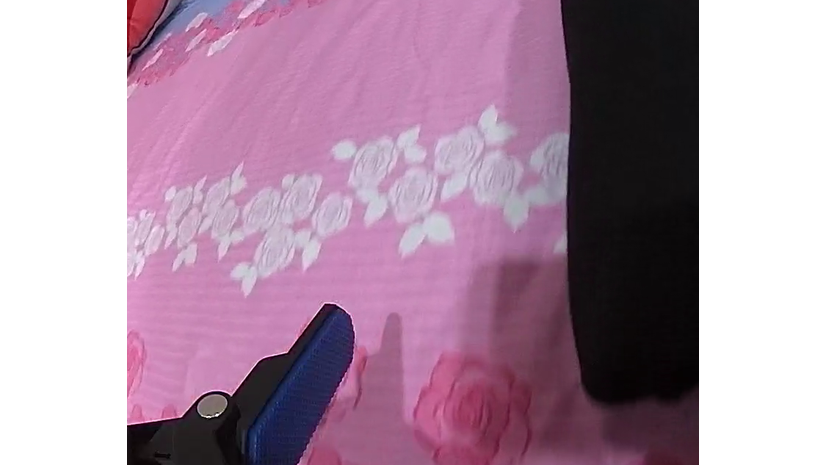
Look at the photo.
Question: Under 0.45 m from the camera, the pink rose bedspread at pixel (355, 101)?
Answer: Yes

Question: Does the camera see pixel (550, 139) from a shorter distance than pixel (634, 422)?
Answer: No

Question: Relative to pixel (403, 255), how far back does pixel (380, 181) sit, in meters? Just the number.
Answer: 0.024

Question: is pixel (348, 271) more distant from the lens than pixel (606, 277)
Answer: Yes

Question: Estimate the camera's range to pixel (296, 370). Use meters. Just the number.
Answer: 0.094

